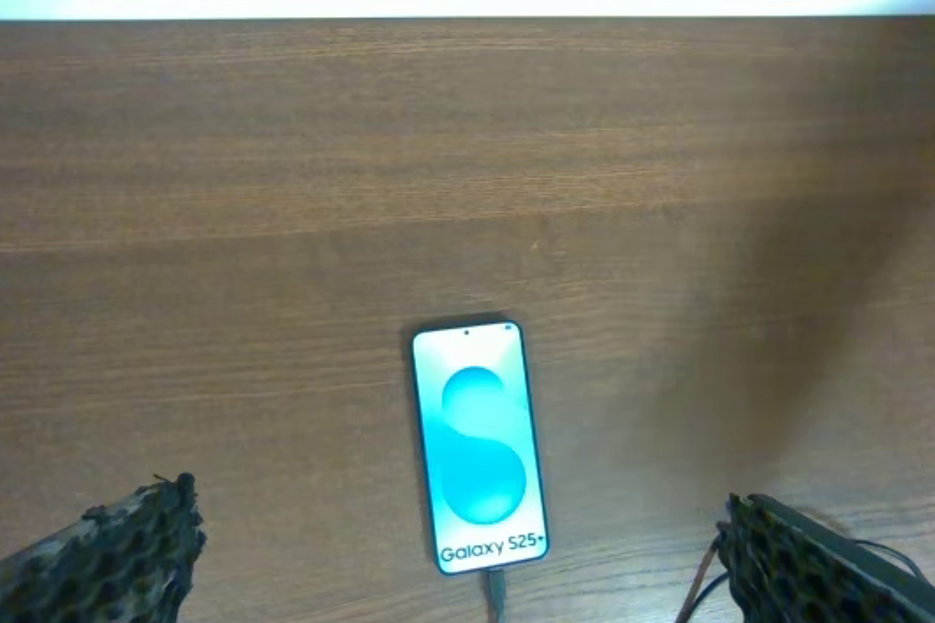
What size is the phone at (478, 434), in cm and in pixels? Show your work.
Real span ≈ 15.7 cm
Endpoints: (465, 326), (495, 565)
Span in pixels = √((495 − 465)² + (565 − 326)²) = 241 px
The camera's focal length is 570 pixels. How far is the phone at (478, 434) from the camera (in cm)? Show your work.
Distance from the camera = focal length × real span / span in pixels = 570 × 15.7 / 241 = 37.1 cm
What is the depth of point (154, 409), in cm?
35.1
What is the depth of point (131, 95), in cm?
36.5
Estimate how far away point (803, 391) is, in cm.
43.2
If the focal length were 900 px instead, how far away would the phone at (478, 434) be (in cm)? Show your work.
Distance from the camera = focal length × real span / span in pixels = 900 × 15.7 / 241 = 58.6 cm
